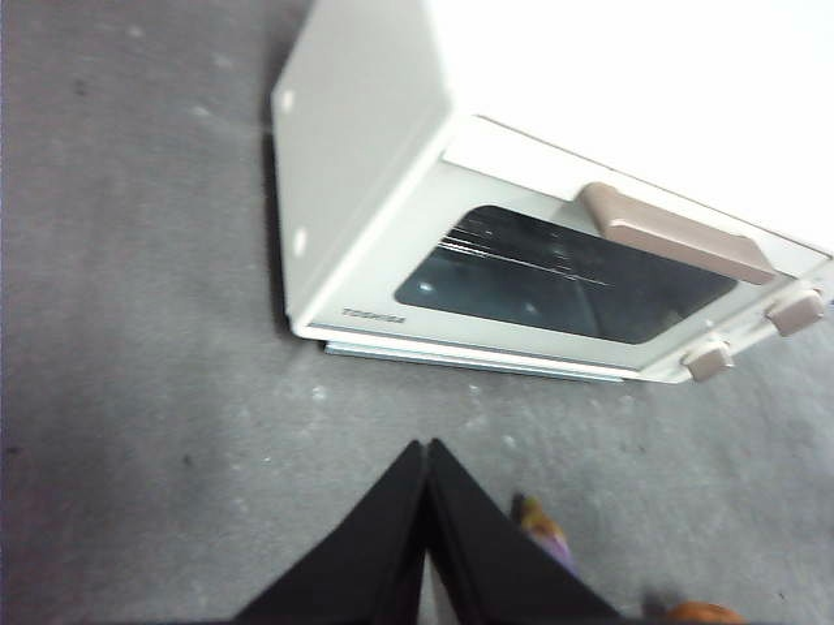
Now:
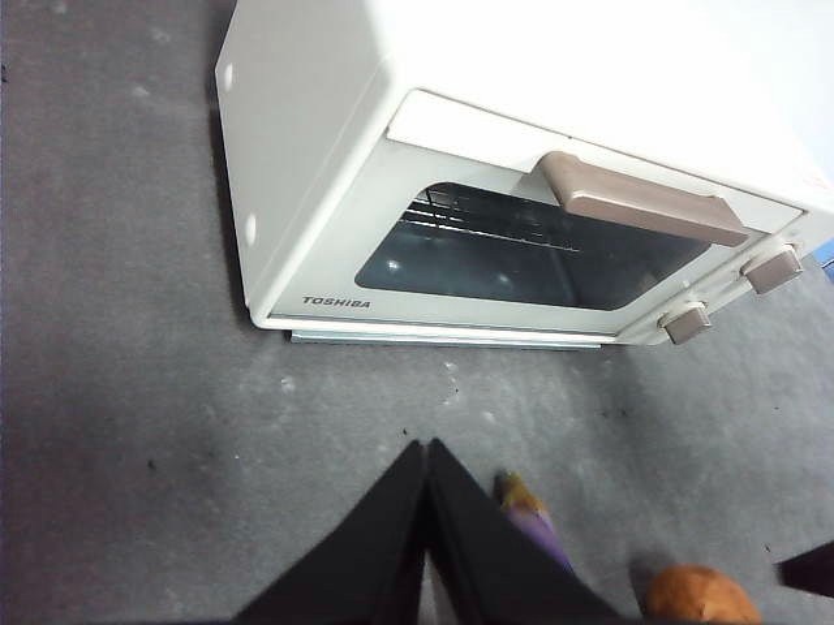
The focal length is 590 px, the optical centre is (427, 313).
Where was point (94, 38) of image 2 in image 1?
[158, 58]
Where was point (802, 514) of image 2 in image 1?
[816, 565]
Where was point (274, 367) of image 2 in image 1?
[307, 376]
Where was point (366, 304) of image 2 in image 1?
[401, 320]
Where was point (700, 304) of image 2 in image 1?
[723, 344]
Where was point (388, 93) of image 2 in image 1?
[448, 118]
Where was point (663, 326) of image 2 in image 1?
[686, 364]
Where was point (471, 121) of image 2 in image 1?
[520, 149]
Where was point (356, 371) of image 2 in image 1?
[384, 386]
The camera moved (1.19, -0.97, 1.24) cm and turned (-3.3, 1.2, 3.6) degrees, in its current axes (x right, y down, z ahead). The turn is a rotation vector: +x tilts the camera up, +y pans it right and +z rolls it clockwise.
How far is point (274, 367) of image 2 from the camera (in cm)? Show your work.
Match in image 1: (307, 376)
Lens distortion: small
With the camera's turn undone = (307, 376) rotated by (3.3, -1.2, -3.6) degrees = (298, 350)
Shift in x = 298 − 274 = 24 px
Pixels from centre = 298 − 427 = -129 px
Depth = (focal length × move right − pixels from centre × move ahead) ÷ shift = (590 × 1.19 − (-129) × 1.24) ÷ 24 = (702.1 − (-159.96)) ÷ 24 = 862.06 ÷ 24 = 35.9 cm
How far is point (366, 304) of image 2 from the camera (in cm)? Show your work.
Match in image 1: (401, 320)
Lens distortion: small
With the camera's turn undone = (401, 320) rotated by (3.3, -1.2, -3.6) degrees = (388, 288)
Shift in x = 388 − 366 = 22 px
Pixels from centre = 388 − 427 = -39 px
Depth = (focal length × move right − pixels from centre × move ahead) ÷ shift = (590 × 1.19 − (-39) × 1.24) ÷ 22 = (702.1 − (-48.36)) ÷ 22 = 750.46 ÷ 22 = 34.1 cm
